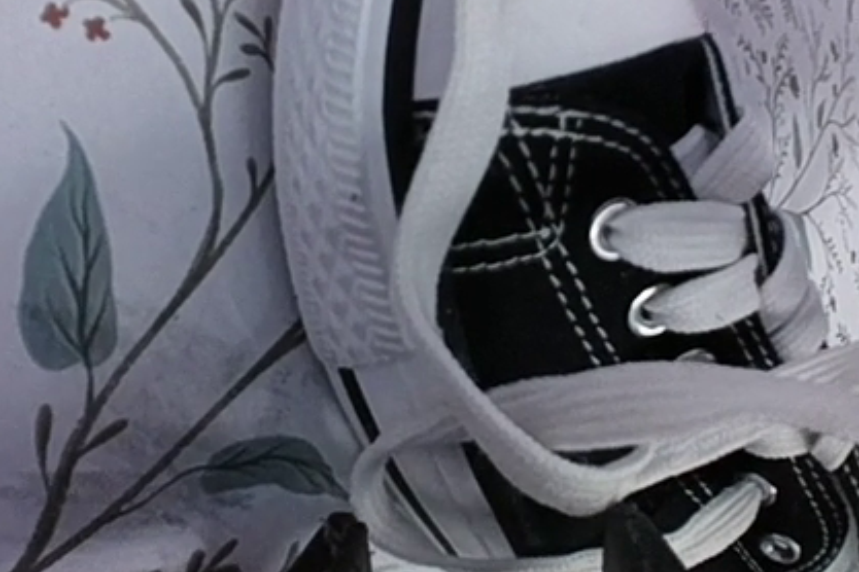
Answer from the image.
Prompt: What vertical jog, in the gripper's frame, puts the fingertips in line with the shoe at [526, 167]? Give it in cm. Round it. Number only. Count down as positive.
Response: -5

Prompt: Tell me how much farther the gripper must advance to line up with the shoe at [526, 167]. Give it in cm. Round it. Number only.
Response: 2

